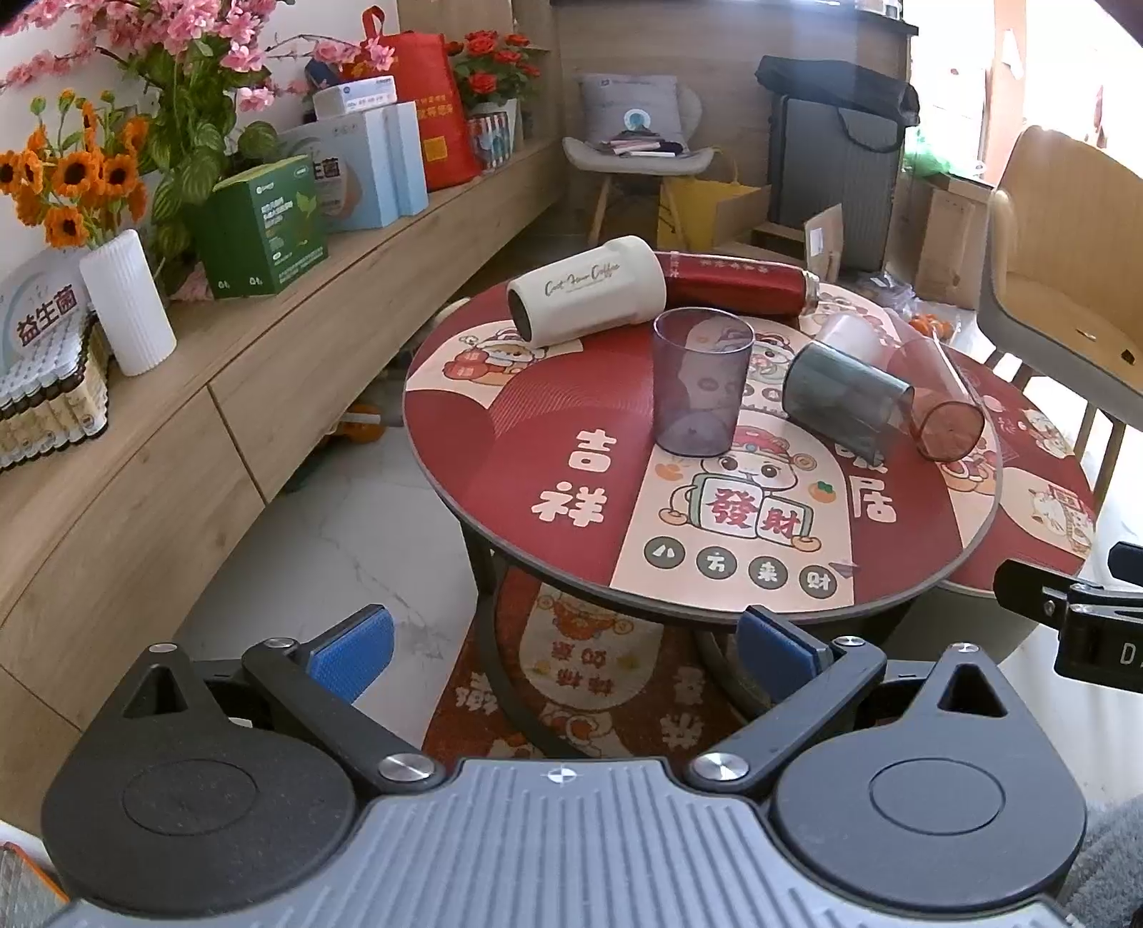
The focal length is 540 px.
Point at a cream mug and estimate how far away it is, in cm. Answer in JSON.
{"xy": [586, 288], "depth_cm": 45.9}
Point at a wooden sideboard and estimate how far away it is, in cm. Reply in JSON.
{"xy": [213, 399], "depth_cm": 57.3}
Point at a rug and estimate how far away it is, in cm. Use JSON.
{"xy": [586, 685], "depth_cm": 69.5}
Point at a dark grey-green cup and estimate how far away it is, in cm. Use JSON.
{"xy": [844, 397], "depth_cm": 34.4}
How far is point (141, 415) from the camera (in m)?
0.48
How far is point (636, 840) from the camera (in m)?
0.05
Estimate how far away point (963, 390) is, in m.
0.33
